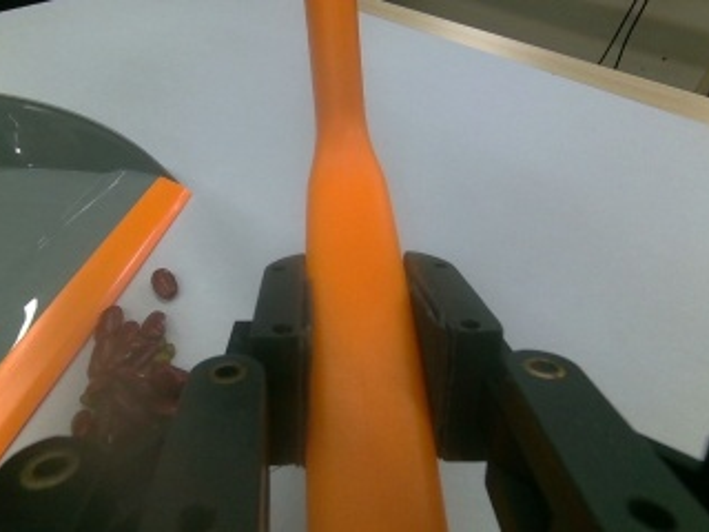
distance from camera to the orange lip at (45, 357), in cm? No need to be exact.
15
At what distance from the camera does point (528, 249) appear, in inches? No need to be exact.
9
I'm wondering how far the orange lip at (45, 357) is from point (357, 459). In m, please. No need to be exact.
0.13
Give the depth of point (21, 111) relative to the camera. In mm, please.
219
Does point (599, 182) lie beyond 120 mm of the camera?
Yes.
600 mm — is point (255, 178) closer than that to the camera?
Yes.
